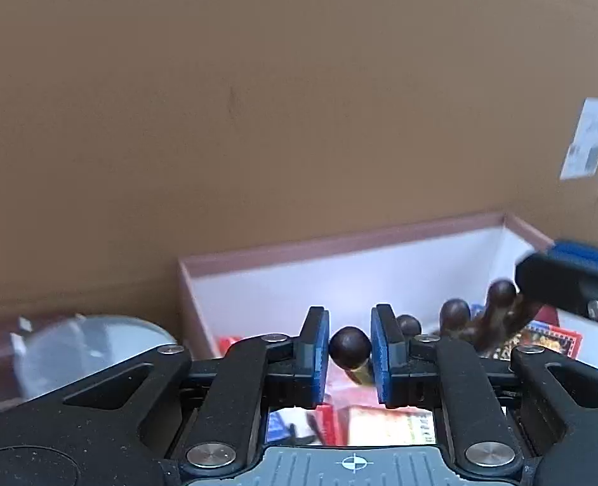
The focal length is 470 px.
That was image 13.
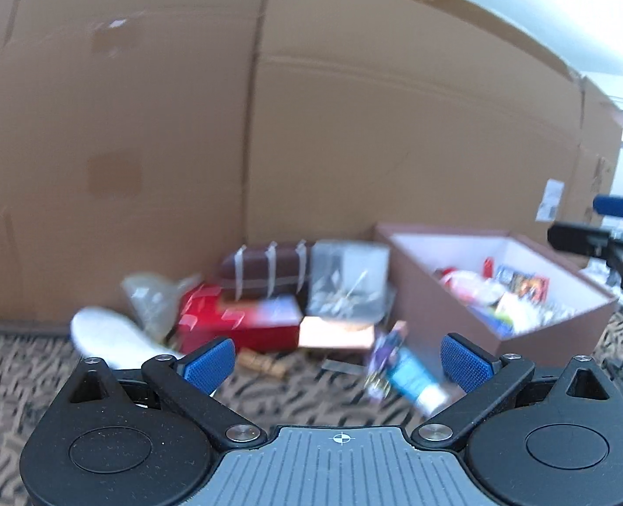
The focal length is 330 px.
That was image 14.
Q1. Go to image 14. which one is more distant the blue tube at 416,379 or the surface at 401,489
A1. the blue tube at 416,379

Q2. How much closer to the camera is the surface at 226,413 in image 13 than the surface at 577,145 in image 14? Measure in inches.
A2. 17.6 inches

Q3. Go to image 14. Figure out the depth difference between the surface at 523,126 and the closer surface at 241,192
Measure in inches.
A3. 2.4 inches

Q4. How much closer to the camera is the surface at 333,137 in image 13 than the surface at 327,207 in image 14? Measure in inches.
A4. 5.1 inches

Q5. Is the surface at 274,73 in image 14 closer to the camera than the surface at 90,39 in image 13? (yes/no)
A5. no

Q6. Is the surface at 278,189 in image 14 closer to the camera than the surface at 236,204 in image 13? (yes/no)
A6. no

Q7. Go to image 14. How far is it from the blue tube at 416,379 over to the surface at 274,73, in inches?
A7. 15.1 inches

